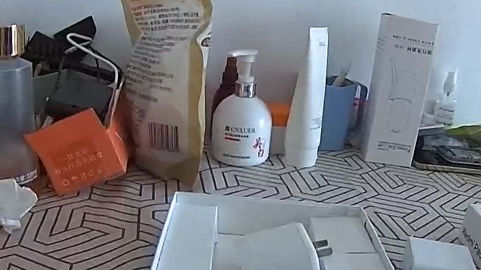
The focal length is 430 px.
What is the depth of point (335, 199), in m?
0.494
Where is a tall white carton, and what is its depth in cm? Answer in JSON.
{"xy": [400, 90], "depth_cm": 57.0}
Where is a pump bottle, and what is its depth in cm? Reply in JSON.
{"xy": [242, 122], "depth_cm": 52.4}
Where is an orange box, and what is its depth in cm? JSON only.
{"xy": [87, 156], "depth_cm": 40.9}
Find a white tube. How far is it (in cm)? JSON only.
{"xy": [306, 104], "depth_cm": 53.2}
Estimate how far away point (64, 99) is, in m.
0.397
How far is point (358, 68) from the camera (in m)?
0.662
